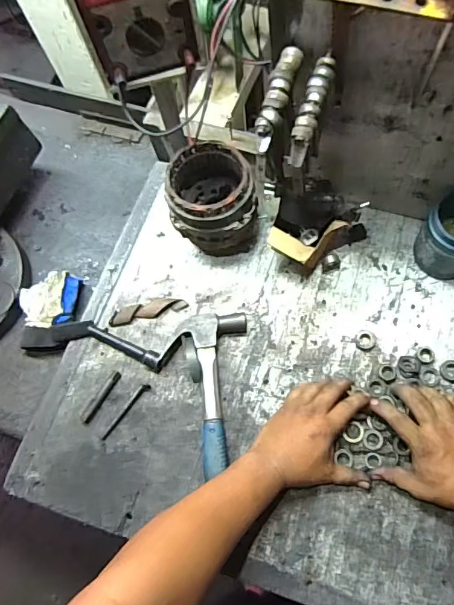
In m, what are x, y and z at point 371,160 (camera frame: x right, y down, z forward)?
(0.205, -0.198, 0.620)

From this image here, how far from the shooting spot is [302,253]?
0.631 metres

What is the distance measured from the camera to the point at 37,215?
835 millimetres

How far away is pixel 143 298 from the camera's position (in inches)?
27.97

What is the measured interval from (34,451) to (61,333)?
17.7 cm

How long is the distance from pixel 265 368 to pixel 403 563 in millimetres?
311

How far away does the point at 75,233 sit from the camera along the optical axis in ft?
2.688

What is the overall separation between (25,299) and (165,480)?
364mm

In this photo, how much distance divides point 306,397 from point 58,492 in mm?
365

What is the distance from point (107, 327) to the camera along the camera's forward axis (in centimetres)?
69.3

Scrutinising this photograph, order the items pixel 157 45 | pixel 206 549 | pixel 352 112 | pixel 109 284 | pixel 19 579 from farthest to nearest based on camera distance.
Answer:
pixel 19 579, pixel 109 284, pixel 352 112, pixel 157 45, pixel 206 549

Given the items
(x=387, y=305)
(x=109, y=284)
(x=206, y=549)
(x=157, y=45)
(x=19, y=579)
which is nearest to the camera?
(x=206, y=549)

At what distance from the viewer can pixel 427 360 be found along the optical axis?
1.965ft

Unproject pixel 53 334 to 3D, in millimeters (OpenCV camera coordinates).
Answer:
(-265, 52, 707)

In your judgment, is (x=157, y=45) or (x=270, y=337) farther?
(x=270, y=337)

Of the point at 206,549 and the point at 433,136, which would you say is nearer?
the point at 206,549

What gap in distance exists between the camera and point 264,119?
18.72 inches

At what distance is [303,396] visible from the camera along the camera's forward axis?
1.871ft

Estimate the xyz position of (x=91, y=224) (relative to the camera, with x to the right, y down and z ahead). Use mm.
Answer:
(-238, -135, 826)

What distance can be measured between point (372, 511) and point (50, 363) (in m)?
0.534

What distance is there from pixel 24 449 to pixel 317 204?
535 mm

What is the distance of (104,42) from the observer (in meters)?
0.502
